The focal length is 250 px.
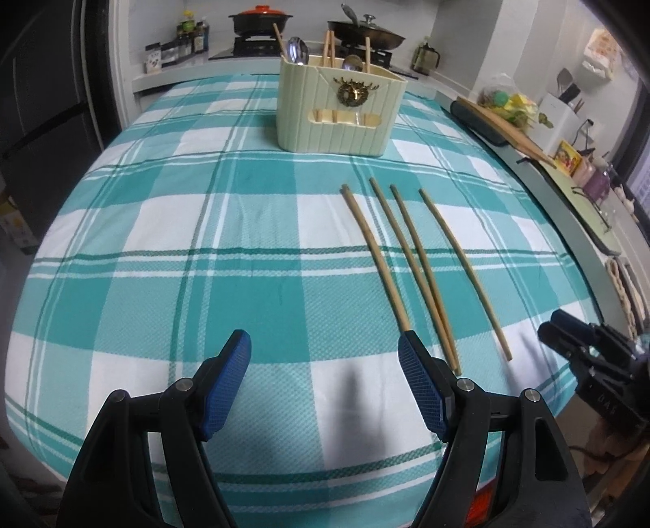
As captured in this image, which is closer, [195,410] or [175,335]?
[195,410]

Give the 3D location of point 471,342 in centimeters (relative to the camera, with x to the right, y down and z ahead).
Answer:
(13.0, 6.4, 18.6)

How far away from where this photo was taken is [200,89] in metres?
0.47

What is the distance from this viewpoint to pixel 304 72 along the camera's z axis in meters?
0.22

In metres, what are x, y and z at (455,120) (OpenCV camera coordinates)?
(0.412, -0.463, 0.602)

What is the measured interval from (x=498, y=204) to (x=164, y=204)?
483mm

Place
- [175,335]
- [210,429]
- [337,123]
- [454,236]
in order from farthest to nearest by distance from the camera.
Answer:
[337,123], [454,236], [175,335], [210,429]

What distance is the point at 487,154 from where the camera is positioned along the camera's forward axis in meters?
0.48

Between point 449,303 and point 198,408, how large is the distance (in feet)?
0.69

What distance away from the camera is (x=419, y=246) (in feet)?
0.78

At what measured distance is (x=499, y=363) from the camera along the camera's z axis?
175mm

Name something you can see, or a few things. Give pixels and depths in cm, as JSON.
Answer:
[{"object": "cream utensil holder", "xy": [340, 111], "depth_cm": 27.0}]

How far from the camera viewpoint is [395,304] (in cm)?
19.6

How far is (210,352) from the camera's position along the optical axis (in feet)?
0.50

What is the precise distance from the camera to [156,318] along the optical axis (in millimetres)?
158

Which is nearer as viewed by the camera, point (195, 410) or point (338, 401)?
point (195, 410)

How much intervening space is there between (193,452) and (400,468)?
14.0cm

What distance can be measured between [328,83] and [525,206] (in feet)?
1.40
